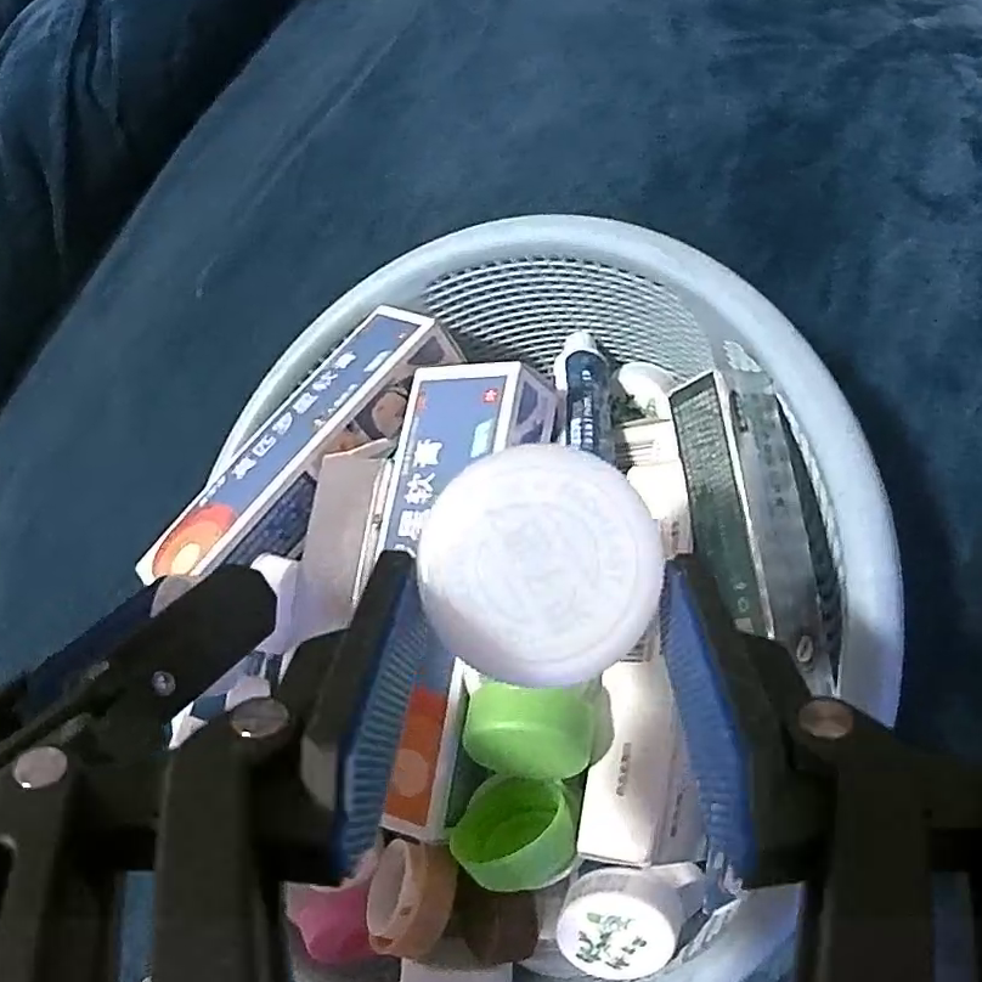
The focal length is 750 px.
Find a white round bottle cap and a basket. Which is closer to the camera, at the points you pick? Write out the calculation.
White round bottle cap: at (540, 559), depth: about 12.0 cm
Basket: at (519, 284), depth: about 24.7 cm
Depths: 12.0 < 24.7
Closer to the camera: white round bottle cap
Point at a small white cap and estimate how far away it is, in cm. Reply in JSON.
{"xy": [445, 976], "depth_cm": 15.8}
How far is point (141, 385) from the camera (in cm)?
52.8
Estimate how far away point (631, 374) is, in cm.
25.0
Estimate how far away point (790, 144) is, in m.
0.28
